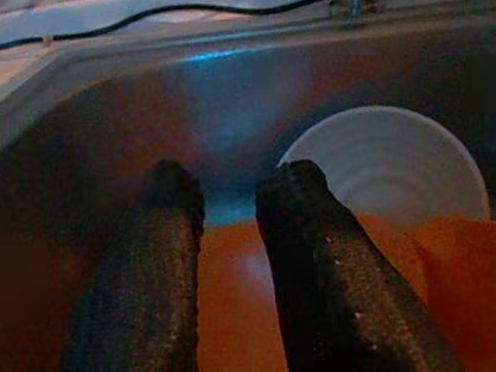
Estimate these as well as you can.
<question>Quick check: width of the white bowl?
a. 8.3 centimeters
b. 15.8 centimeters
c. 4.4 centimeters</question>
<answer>a. 8.3 centimeters</answer>
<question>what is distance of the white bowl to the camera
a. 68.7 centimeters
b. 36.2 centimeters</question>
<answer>b. 36.2 centimeters</answer>
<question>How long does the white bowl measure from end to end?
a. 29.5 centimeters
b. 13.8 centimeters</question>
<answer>b. 13.8 centimeters</answer>
